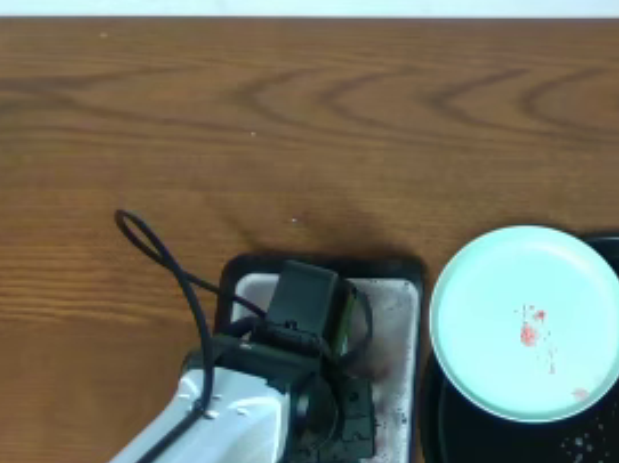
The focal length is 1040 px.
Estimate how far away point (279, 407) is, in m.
0.61
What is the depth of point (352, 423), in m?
0.82
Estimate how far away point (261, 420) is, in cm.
59.8
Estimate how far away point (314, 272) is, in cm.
71.1
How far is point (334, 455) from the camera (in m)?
0.81
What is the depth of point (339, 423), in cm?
79.7
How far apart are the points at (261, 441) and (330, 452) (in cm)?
21.2
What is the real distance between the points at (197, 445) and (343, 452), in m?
0.27
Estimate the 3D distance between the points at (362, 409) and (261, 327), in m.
0.14
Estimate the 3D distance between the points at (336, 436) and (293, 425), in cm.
15.2
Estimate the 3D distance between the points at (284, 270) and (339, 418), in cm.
13.6
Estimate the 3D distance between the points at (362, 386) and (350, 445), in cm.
4.8
